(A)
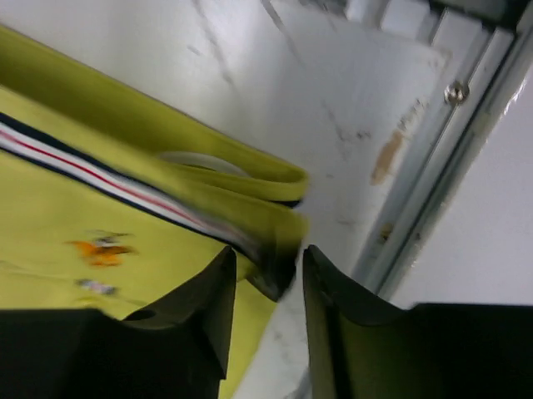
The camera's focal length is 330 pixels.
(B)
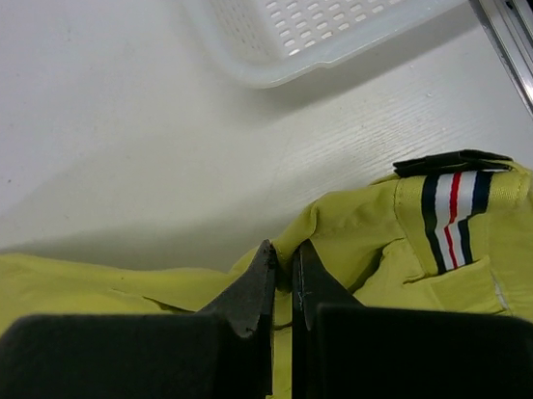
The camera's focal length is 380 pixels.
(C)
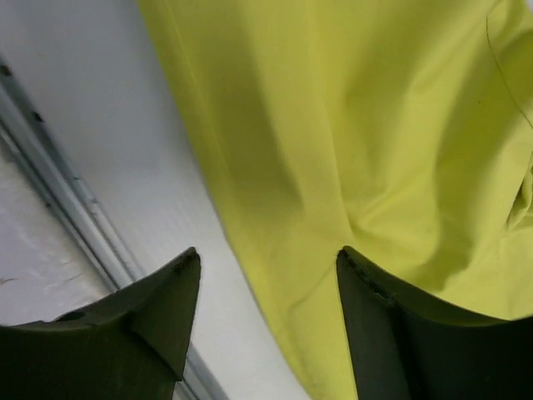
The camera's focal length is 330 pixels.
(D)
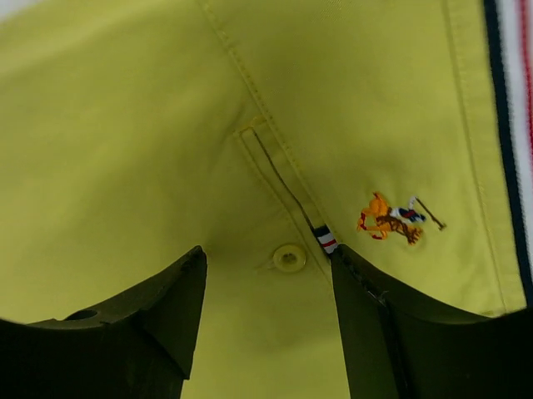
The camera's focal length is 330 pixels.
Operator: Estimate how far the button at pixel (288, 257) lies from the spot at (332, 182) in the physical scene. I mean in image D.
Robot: The distance separating the spot at (332, 182) and the button at pixel (288, 257) is roughly 4 cm.
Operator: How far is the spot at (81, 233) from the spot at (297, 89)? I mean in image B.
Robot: The direct distance between the spot at (81, 233) and the spot at (297, 89) works out to 23 cm.
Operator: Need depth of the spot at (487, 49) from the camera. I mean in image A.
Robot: Relative to the camera, the spot at (487, 49) sits at a depth of 17 cm.
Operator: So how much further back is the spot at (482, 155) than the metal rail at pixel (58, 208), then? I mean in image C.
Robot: Relative to the camera, the spot at (482, 155) is deeper than the metal rail at pixel (58, 208) by 3 cm.
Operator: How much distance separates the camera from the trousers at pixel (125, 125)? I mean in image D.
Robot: The trousers at pixel (125, 125) have a depth from the camera of 13 cm.
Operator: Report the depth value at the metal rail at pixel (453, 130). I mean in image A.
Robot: Measured from the camera, the metal rail at pixel (453, 130) is 19 cm away.
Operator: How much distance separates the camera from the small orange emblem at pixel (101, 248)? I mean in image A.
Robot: Seen from the camera, the small orange emblem at pixel (101, 248) lies at a depth of 18 cm.
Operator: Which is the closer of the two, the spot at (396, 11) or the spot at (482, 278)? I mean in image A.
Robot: Of the spot at (396, 11) and the spot at (482, 278), nearest the camera position is the spot at (396, 11).
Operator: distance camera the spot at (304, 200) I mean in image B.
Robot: The spot at (304, 200) is at a depth of 32 cm.
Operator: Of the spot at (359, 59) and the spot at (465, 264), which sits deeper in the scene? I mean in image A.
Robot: Between the spot at (359, 59) and the spot at (465, 264), the greater distance from the camera belongs to the spot at (465, 264).
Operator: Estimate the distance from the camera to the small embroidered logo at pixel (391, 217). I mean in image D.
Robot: Measured from the camera, the small embroidered logo at pixel (391, 217) is 15 cm away.
